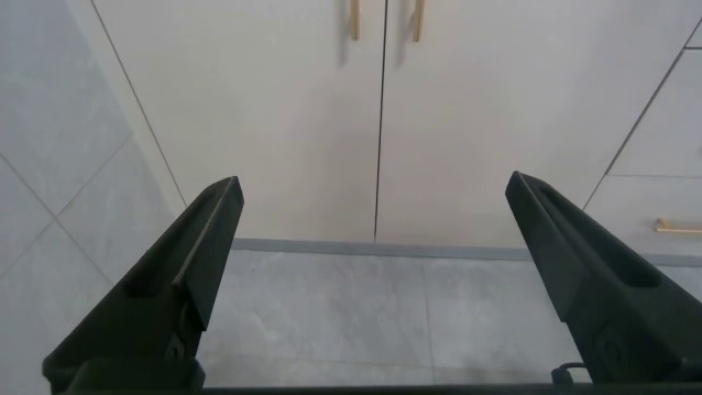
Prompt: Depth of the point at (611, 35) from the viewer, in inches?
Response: ~19.4 in

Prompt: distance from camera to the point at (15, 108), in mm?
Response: ~405 mm

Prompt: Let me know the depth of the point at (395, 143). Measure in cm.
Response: ~63.8 cm

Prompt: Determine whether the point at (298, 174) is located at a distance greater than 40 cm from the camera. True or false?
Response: true

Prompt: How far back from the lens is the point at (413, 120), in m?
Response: ~0.603 m

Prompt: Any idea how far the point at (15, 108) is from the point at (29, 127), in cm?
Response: ~2.5 cm

